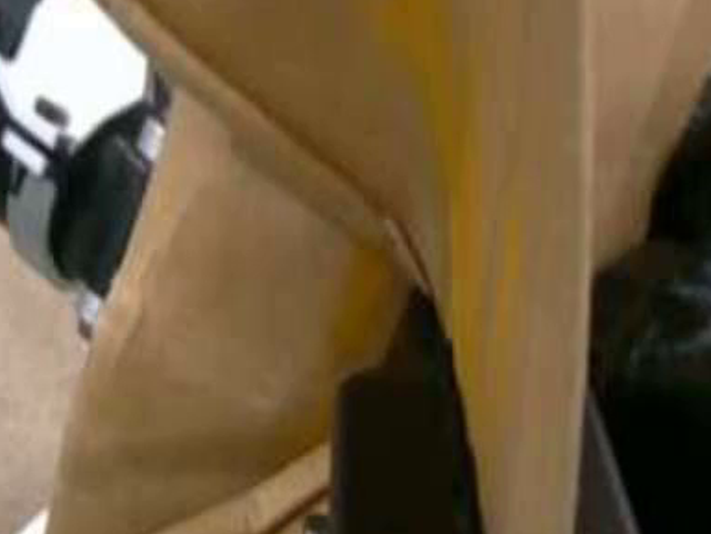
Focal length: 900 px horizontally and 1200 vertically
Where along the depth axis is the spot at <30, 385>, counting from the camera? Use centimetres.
approx. 94.9 centimeters
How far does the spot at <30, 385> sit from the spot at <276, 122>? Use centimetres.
approx. 88.8 centimeters
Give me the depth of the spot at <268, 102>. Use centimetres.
approx. 13.0 centimeters
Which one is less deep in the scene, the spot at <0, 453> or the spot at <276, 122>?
the spot at <276, 122>
